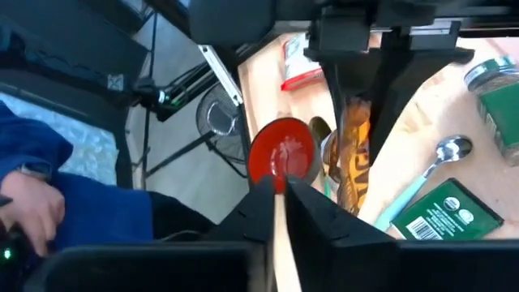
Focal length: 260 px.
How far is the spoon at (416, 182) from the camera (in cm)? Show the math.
Actual size ≈ 13.9 cm
Edge pixels: (377, 219), (466, 137)
Size in the image = √((466 - 377)² + (219 - 137)²) = 121 px
Depth = focal length × actual size / size in the image = 260 × 13.9 / 121 = 29.9 cm
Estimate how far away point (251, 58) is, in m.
0.60
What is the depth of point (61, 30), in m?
2.51
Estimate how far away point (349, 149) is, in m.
0.14
